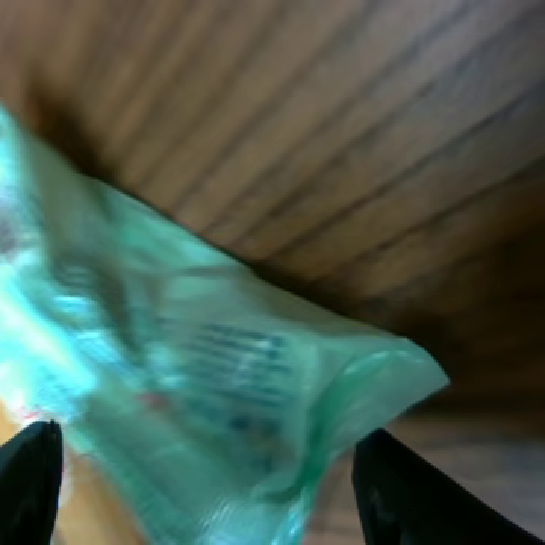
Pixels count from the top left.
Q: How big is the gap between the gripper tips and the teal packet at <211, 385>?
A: The teal packet at <211, 385> is 17 mm away.
